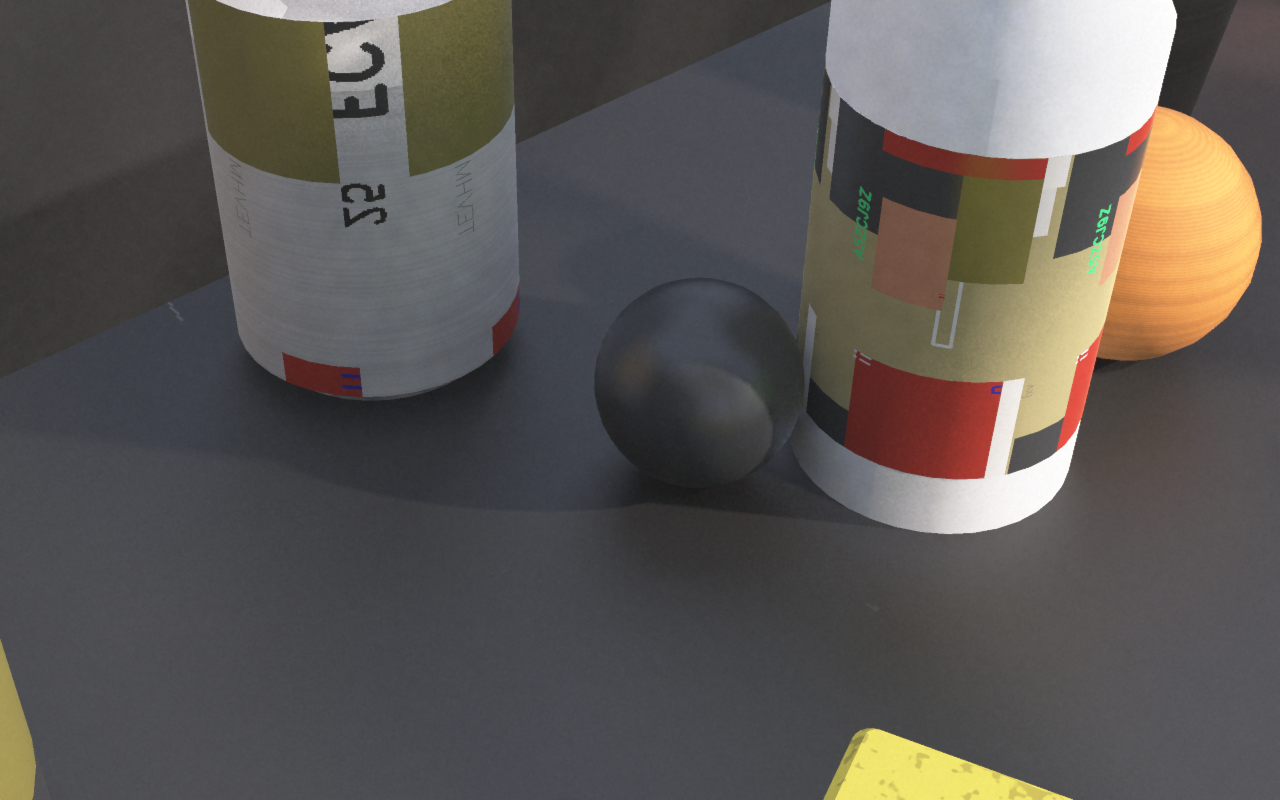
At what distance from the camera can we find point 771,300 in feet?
1.348

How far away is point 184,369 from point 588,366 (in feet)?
0.296

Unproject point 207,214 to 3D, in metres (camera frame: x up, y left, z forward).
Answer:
(0.084, 0.195, 0.778)

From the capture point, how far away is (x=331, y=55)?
31.8 centimetres

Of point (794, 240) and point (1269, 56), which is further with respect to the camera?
point (1269, 56)

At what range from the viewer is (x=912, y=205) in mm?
305

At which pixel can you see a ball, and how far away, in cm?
[699,382], 33.1 cm

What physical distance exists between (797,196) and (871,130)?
143 millimetres

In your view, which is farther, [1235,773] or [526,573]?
[526,573]

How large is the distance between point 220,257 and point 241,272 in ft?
1.464

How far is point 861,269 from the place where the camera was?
321mm

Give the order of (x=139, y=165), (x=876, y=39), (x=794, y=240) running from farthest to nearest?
(x=139, y=165) → (x=794, y=240) → (x=876, y=39)

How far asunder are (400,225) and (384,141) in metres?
0.020

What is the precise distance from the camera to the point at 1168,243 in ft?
1.172

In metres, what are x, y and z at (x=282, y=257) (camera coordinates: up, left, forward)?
(0.029, 0.073, 0.351)

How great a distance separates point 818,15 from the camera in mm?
523

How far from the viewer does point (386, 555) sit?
0.342 metres

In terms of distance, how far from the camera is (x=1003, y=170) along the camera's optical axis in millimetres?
295
